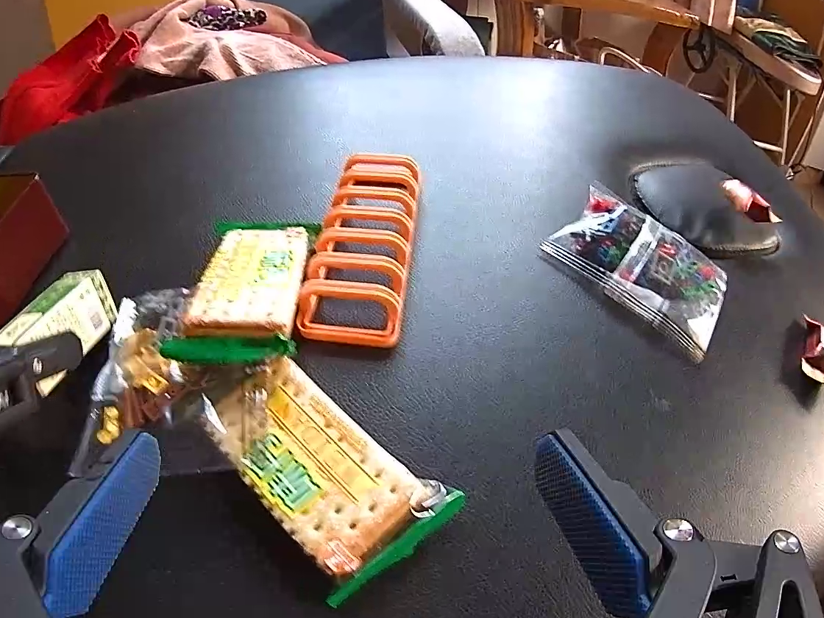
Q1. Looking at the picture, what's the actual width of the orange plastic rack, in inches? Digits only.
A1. 2.0

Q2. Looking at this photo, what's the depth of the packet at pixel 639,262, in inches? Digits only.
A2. 8.5

